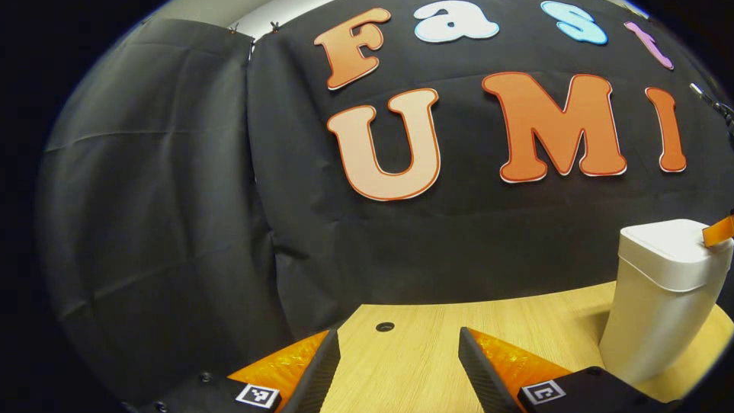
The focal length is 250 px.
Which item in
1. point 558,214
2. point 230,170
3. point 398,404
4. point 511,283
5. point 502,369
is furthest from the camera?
point 230,170

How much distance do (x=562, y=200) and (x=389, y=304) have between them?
0.60m

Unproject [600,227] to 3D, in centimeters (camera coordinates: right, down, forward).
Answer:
(60.6, 4.4, 41.6)

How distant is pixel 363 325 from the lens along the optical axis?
0.60m

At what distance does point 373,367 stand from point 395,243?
364 mm

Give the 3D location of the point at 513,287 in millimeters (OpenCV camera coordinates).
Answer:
(400, 249, 548)

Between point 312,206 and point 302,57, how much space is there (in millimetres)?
569

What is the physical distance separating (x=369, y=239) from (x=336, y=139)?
0.34m

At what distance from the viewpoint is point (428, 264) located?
0.62m

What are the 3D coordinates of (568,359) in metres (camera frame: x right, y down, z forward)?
(0.382, 0.330, 0.255)

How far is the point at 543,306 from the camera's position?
0.47 metres

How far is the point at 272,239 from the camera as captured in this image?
0.74m

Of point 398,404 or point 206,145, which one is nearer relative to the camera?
point 398,404

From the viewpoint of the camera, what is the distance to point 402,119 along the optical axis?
1.841ft

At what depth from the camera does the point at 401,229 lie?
2.059ft

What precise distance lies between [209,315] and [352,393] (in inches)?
19.27

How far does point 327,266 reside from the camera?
27.66 inches

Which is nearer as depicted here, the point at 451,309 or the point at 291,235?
the point at 451,309

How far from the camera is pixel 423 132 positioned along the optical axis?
544 millimetres

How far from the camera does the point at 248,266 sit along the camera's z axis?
2.212 feet

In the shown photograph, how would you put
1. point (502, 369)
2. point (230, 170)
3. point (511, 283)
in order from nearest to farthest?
point (502, 369) < point (511, 283) < point (230, 170)

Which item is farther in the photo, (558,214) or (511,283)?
(511,283)

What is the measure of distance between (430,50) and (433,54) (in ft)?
0.06
